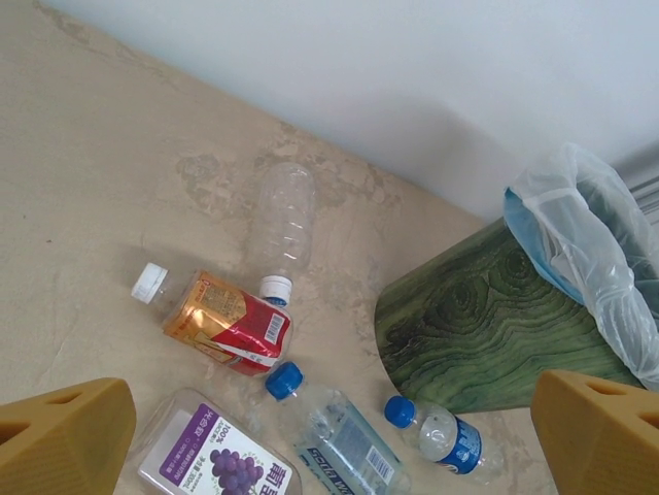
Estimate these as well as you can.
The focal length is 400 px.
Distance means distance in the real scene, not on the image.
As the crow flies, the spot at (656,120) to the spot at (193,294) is 78.0 cm.
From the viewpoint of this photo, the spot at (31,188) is 32.0 cm away.
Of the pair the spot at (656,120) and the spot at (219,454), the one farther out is the spot at (656,120).
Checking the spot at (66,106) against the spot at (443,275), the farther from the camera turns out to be the spot at (443,275).
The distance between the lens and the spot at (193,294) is 31.1 cm.
